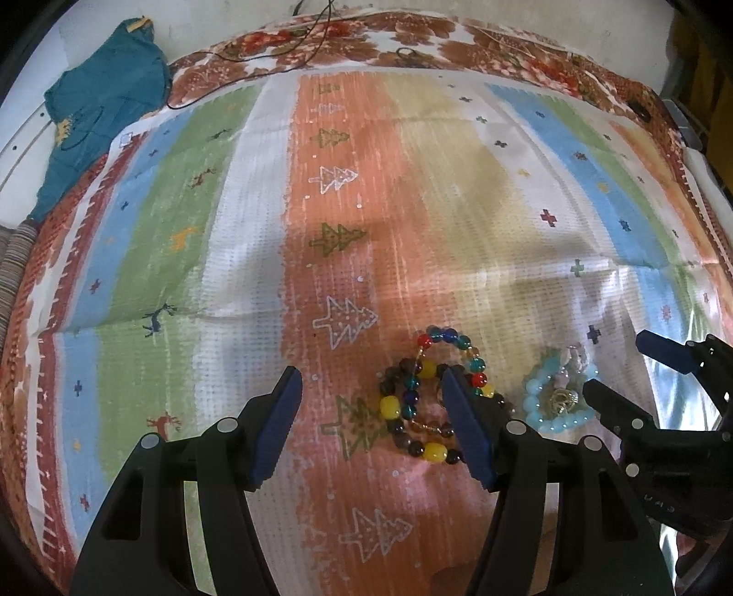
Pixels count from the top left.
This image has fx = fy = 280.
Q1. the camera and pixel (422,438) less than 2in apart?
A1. No

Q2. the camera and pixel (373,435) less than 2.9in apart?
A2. No

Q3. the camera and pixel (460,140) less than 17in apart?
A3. Yes

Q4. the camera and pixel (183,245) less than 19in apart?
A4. Yes

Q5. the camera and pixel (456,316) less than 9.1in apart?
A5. Yes

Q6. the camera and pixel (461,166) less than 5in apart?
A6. No

